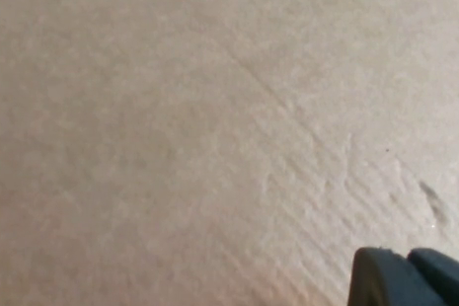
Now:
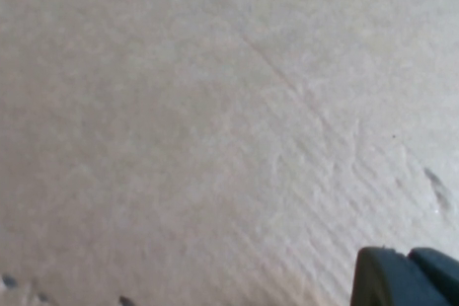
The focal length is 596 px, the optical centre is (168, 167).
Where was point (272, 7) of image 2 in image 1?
[261, 23]
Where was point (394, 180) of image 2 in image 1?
[388, 195]
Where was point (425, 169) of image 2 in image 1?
[421, 182]
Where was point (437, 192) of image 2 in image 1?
[433, 207]
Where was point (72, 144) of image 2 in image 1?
[56, 171]
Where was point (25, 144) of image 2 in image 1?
[7, 173]
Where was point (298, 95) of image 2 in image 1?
[288, 111]
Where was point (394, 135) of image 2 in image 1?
[387, 149]
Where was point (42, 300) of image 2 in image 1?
out of view
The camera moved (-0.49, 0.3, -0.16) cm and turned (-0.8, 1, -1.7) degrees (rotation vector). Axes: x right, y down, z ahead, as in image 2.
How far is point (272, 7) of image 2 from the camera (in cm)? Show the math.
Match in image 1: (261, 23)
Lens distortion: small
With the camera's turn undone = (261, 23) rotated by (0.8, -1, 1.7) degrees = (255, 17)
Parallax in x = 255 - 272 = -17 px
Pixels from centre = 255 - 168 = 87 px
Depth = (focal length · move right - pixels from centre · move ahead) / parallax = (596 · (-0.49) - 87 · (-0.16)) / (-17) = (-292.04 - (-13.92)) / (-17) = -278.12 / (-17) = 16.4 cm
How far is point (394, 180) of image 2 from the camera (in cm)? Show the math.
Match in image 1: (388, 195)
Lens distortion: small
With the camera's turn undone = (388, 195) rotated by (0.8, -1, 1.7) degrees = (375, 193)
Parallax in x = 375 - 394 = -19 px
Pixels from centre = 375 - 168 = 207 px
Depth = (focal length · move right - pixels from centre · move ahead) / parallax = (596 · (-0.49) - 207 · (-0.16)) / (-19) = (-292.04 - (-33.12)) / (-19) = -258.92 / (-19) = 13.6 cm
